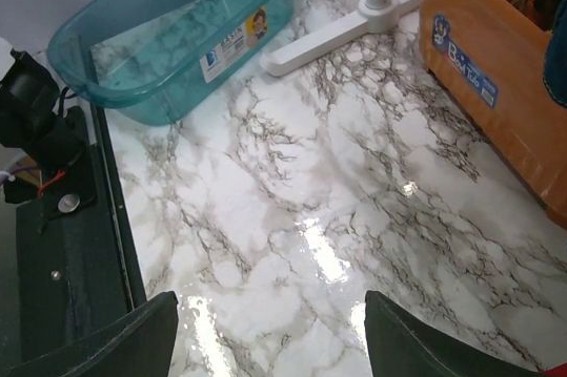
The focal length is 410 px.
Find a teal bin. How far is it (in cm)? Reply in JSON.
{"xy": [144, 55], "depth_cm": 66.1}
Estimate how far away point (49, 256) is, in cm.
50.0
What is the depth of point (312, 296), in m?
0.415
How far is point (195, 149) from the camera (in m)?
0.541
